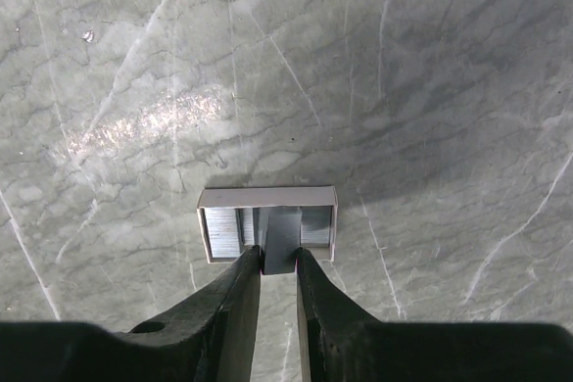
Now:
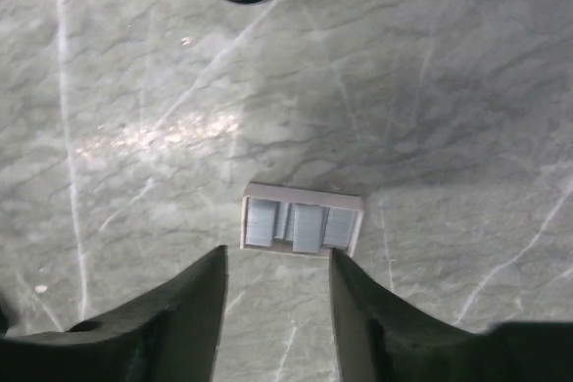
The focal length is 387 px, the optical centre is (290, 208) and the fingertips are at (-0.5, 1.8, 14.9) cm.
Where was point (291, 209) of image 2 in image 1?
[257, 212]
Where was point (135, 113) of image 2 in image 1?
[55, 131]
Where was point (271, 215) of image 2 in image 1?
[234, 223]
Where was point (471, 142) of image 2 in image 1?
[454, 105]
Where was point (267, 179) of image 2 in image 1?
[224, 182]
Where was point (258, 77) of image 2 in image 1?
[185, 68]
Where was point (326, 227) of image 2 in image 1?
[300, 225]
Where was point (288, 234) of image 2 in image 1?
[259, 239]
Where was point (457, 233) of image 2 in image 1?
[453, 209]
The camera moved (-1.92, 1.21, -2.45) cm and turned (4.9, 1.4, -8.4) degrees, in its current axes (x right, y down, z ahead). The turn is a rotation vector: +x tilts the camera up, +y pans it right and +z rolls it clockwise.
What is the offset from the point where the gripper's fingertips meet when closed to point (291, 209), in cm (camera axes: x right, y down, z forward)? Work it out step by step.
Match in image 1: (257, 212)
Lens distortion: small
Corrected for the turn = (257, 212) rotated by (-4.9, -1.4, 8.4) degrees = (245, 240)
Disparity in x = 245 − 291 = -46 px
Pixels from centre = 245 − 290 = -45 px
Depth = (focal length × move right − pixels from centre × move ahead) / disparity = (387 × (-1.92) − (-45) × (-2.45)) / (-46) = (-743.04 − 110.25) / (-46) = -853.29 / (-46) = 18.5 cm
Right of the camera = (x − centre x) × depth / focal length = (291 − 290) × 18.5 / 387 = 0.0 cm
Down from the camera = (y − centre y) × depth / focal length = (209 − 208) × 18.5 / 387 = 0.0 cm
Offset = (right, down, depth) − fingertips = (0.0, 0.0, 18.5) − (-0.5, 1.8, 14.9) = (0.5, -1.8, 3.6) cm
If I closed now, would that point be between the fingertips? no
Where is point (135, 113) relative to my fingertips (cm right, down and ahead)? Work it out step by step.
Match in image 1: (55, 131)
Lens distortion: small
Corrected for the turn = (55, 131) rotated by (-4.9, -1.4, 8.4) degrees = (57, 130)
Disparity in x = 57 − 135 = -78 px
Pixels from centre = 57 − 290 = -233 px
Depth = (focal length × move right − pixels from centre × move ahead) / disparity = (387 × (-1.92) − (-233) × (-2.45)) / (-78) = (-743.04 − 570.85) / (-78) = -1313.89 / (-78) = 16.8 cm
Right of the camera = (x − centre x) × depth / focal length = (135 − 290) × 16.8 / 387 = -6.7 cm
Down from the camera = (y − centre y) × depth / focal length = (113 − 208) × 16.8 / 387 = -4.1 cm
Offset = (right, down, depth) − fingertips = (-6.7, -4.1, 16.8) − (-0.5, 1.8, 14.9) = (-6.2, -5.9, 1.9) cm
If I closed now, would that point be between the fingertips? no
